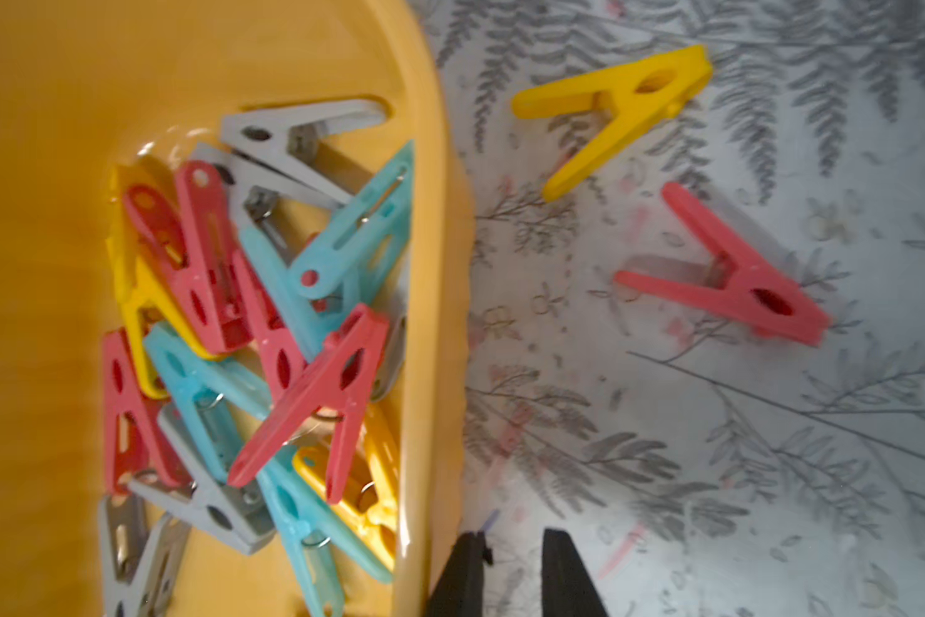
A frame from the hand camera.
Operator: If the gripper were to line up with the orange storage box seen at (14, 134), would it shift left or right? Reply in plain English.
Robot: To center on the orange storage box seen at (14, 134), the arm must translate left.
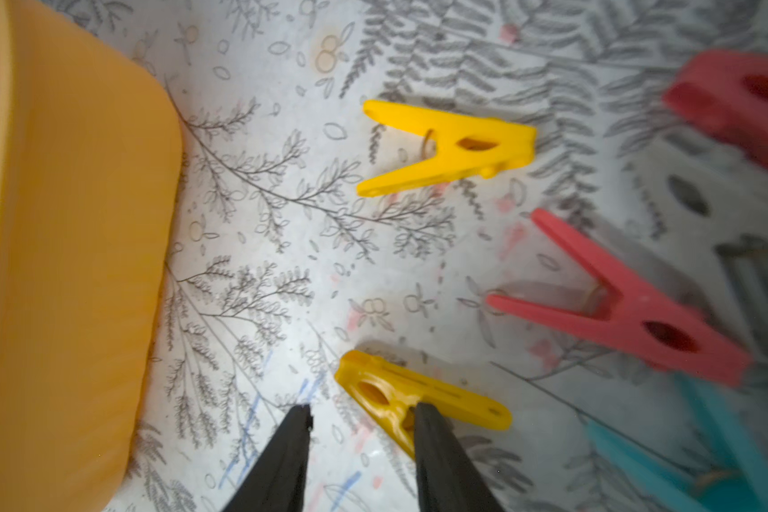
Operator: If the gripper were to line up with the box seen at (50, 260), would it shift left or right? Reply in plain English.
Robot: To center on the box seen at (50, 260), the arm must translate left.
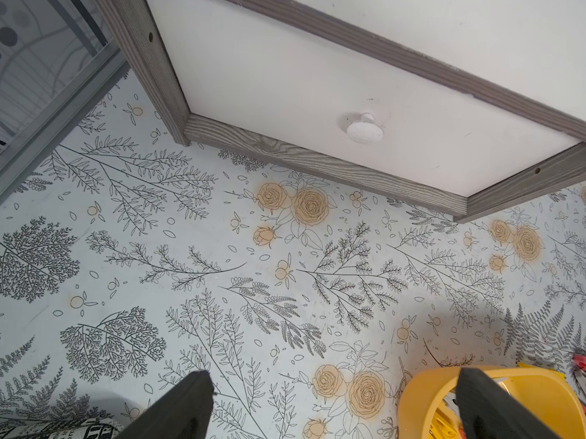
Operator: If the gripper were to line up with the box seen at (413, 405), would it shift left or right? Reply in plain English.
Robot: To center on the box seen at (413, 405), the arm must translate right.
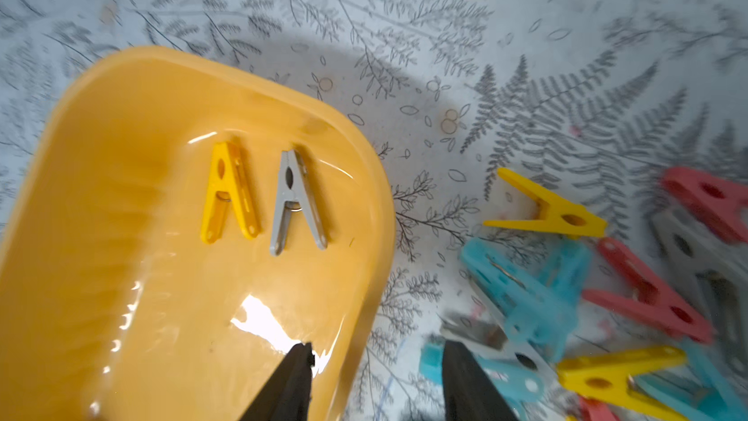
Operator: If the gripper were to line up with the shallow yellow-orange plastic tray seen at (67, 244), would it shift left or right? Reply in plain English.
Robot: To center on the shallow yellow-orange plastic tray seen at (67, 244), the arm must translate left.
